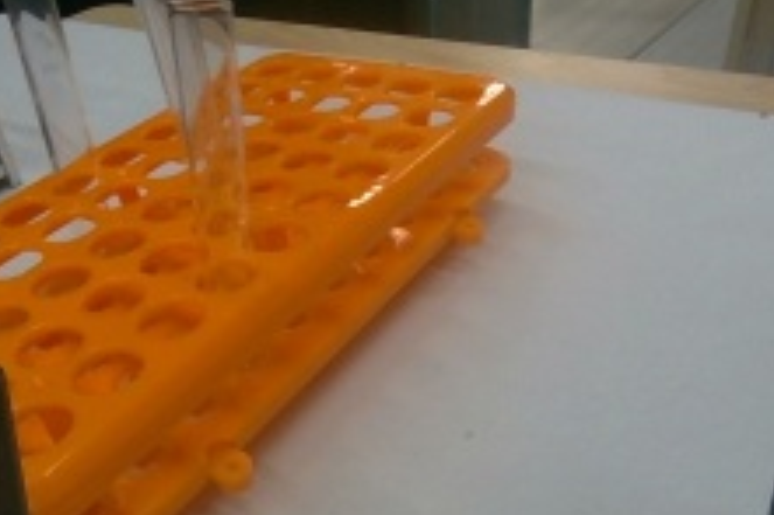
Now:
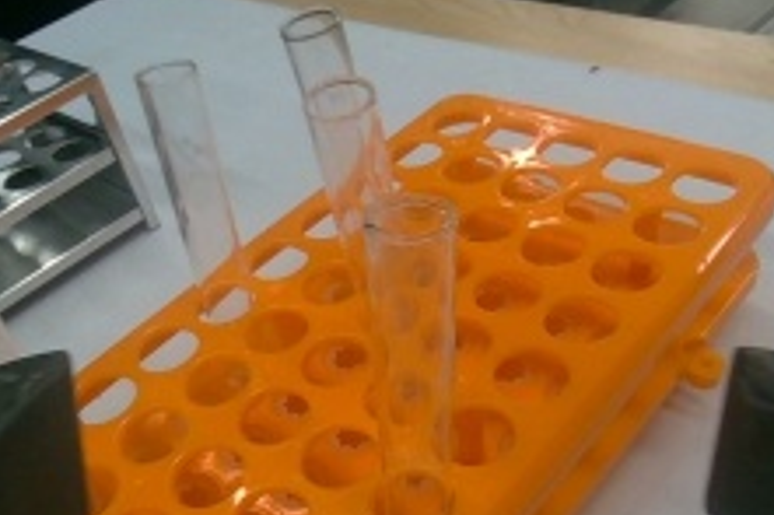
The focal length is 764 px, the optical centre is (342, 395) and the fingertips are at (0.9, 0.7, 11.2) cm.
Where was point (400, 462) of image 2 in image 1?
[217, 256]
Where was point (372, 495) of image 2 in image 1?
[195, 275]
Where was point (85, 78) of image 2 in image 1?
out of view
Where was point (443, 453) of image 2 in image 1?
[251, 246]
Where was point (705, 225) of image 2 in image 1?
[459, 117]
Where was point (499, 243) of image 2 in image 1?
[303, 134]
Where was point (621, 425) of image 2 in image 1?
[399, 263]
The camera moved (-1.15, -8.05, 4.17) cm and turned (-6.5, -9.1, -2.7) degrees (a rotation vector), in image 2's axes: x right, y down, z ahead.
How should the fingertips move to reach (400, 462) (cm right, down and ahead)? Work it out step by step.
In image 1: (217, 256)
Lens distortion: small
Corrected for the turn = (217, 256) rotated by (6.5, 9.1, 2.7) degrees = (347, 163)
Parallax in y = 163 - 462 = -299 px
Pixels from centre = 163 - 395 = -232 px
Depth = (focal length · move down - pixels from centre · move ahead) / parallax = (764 · (-8.05) - (-232) · 4.17) / (-299) = (-6150.2 - (-967.44)) / (-299) = -5182.76 / (-299) = 17.3 cm
Right of the camera = (x - centre x) · depth / focal length = (400 - 342) · 17.3 / 764 = 1.3 cm
Down from the camera = (y - centre y) · depth / focal length = (462 - 395) · 17.3 / 764 = 1.5 cm
From the fingertips = (right, down, depth) - fingertips = (1.3, 1.5, 17.3) - (0.9, 0.7, 11.2) = (0.4, 0.8, 6.1) cm
Between the fingers? no
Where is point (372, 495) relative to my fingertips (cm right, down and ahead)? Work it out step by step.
In image 1: (195, 275)
Lens distortion: small
Corrected for the turn = (195, 275) rotated by (6.5, 9.1, 2.7) degrees = (324, 183)
Parallax in y = 183 - 495 = -312 px
Pixels from centre = 183 - 395 = -212 px
Depth = (focal length · move down - pixels from centre · move ahead) / parallax = (764 · (-8.05) - (-212) · 4.17) / (-312) = (-6150.2 - (-884.04)) / (-312) = -5266.16 / (-312) = 16.9 cm
Right of the camera = (x - centre x) · depth / focal length = (372 - 342) · 16.9 / 764 = 0.7 cm
Down from the camera = (y - centre y) · depth / focal length = (495 - 395) · 16.9 / 764 = 2.2 cm
From the fingertips = (right, down, depth) - fingertips = (0.7, 2.2, 16.9) - (0.9, 0.7, 11.2) = (-0.2, 1.5, 5.7) cm
Between the fingers? no
